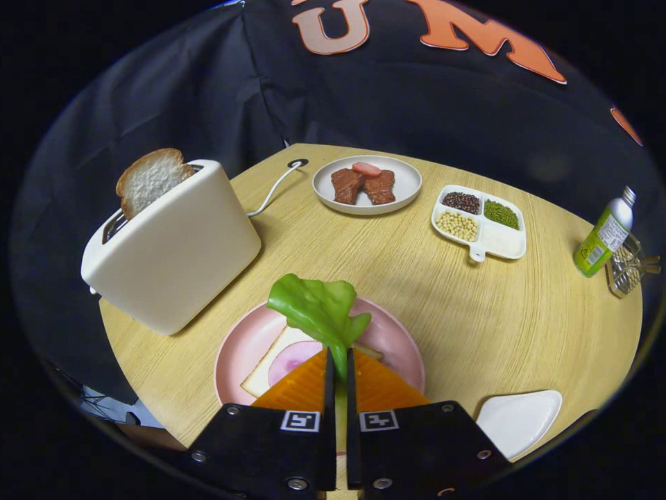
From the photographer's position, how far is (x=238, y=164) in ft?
2.887

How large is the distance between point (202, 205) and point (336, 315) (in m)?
0.186

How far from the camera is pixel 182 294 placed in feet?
0.746

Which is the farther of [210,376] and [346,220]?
[346,220]

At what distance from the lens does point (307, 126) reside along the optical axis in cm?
87.5

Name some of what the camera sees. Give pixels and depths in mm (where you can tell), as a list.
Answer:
- pink plate [394,340]: 196 mm
- white toaster [175,251]: 202 mm
- wire rack [628,267]
- leafy greens [316,307]: 146 mm
- white tray [519,420]
- green bottle [602,237]

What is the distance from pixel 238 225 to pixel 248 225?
0.024m

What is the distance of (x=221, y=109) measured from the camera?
26.40 inches

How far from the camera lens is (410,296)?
0.251 m

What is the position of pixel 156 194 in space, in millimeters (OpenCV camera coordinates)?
(-188, -69, 181)

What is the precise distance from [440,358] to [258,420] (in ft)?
0.666

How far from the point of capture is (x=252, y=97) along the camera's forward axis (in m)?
0.693

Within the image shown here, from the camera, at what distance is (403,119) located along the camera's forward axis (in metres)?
0.548

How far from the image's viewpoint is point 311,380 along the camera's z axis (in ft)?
0.319

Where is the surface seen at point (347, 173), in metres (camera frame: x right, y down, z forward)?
(0.028, -0.170, 0.420)

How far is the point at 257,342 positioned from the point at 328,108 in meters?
0.898

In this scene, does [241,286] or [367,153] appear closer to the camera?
[241,286]

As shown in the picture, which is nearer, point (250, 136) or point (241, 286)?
point (241, 286)
